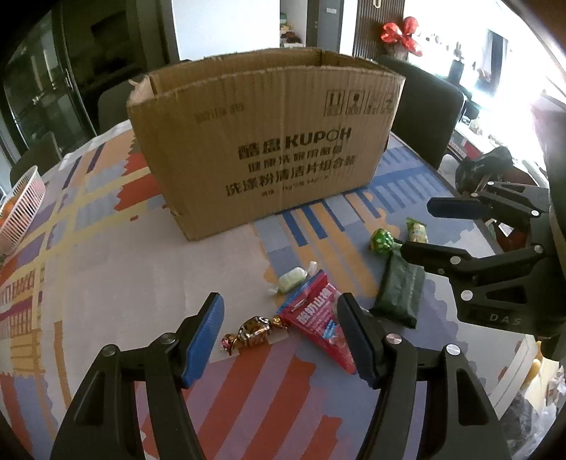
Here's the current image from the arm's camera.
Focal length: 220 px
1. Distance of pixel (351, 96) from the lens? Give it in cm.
14 centimeters
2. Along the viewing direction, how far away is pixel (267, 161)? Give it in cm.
17 centimeters
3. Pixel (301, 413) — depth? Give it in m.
0.13 meters
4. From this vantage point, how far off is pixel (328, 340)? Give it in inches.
6 inches
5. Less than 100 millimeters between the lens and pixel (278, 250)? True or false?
False
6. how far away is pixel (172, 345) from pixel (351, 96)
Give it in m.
0.20 meters
